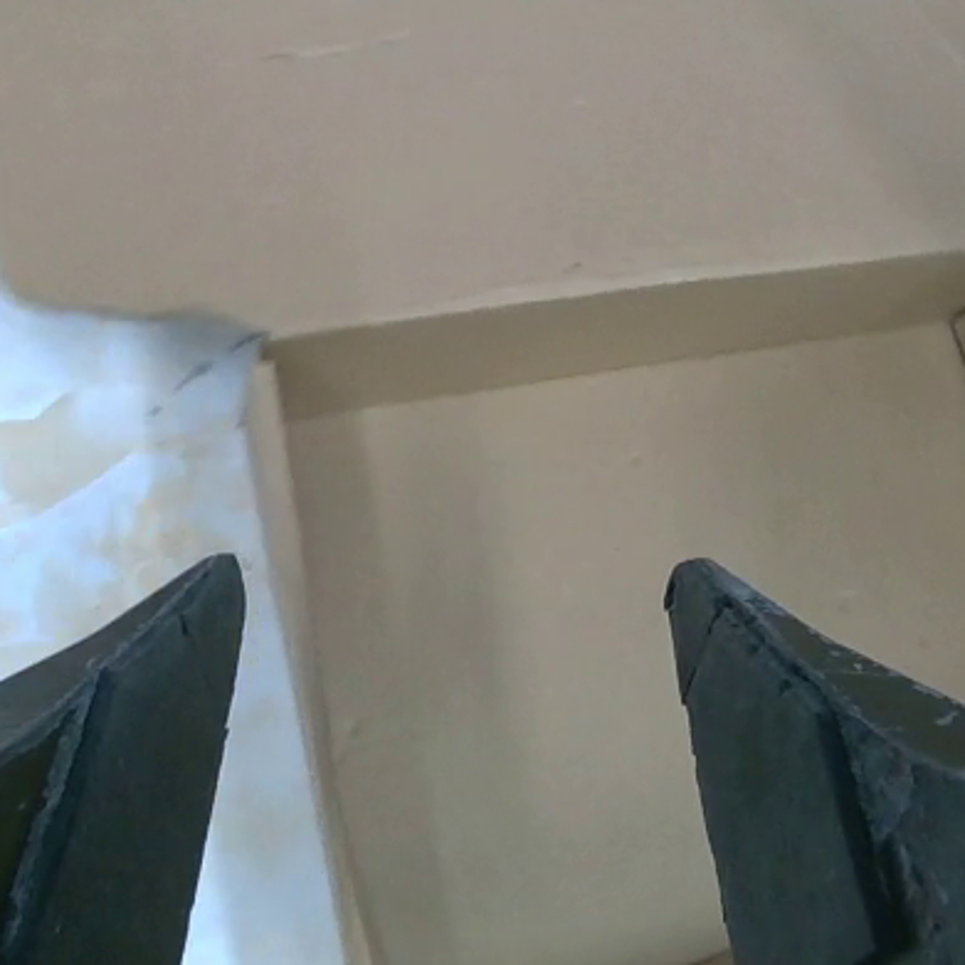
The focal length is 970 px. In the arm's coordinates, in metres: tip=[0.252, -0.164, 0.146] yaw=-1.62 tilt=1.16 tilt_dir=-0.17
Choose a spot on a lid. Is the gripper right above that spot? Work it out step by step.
Lid: pixel (282, 112)
Going straight down, the gripper lands at: (354, 651)
Offset right in the picture ≈ -0.030 m
Offset up in the picture ≈ 0.141 m
Picture right, in the arm's axes = (cos(yaw), sin(yaw)) = (cos(-1.62), sin(-1.62)) = (-0.049, -0.999)
Picture up, in the arm's axes = (-sin(yaw), cos(yaw)) = (0.999, -0.049)
Move = offset right * picture right + offset up * picture up = -0.030 * (-0.049, -0.999) + 0.141 * (0.999, -0.049) = (0.142, 0.023) m
Goal = tip + move = (0.252, -0.164) + (0.142, 0.023) = (0.394, -0.141) m
Length of the move = sqrt(0.142^2 + 0.023^2) = 0.144 m
Lined up (within 0.02 m)? 0.144 >= 0.02, so no
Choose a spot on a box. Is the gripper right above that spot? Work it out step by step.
Box: pixel (642, 218)
Going straight down, the gripper lands at: (354, 651)
Offset right in the picture ≈ 0.066 m
Offset up in the picture ≈ 0.110 m
Picture right, in the arm's axes = (cos(yaw), sin(yaw)) = (cos(-1.62), sin(-1.62)) = (-0.049, -0.999)
Picture up, in the arm's axes = (-sin(yaw), cos(yaw)) = (0.999, -0.049)
Move = offset right * picture right + offset up * picture up = 0.066 * (-0.049, -0.999) + 0.110 * (0.999, -0.049) = (0.107, -0.071) m
Goal = tip + move = (0.252, -0.164) + (0.107, -0.071) = (0.359, -0.235) m
Length of the move = sqrt(0.107^2 + (-0.071)^2) = 0.128 m
Lined up (within 0.02 m)? 0.128 >= 0.02, so no
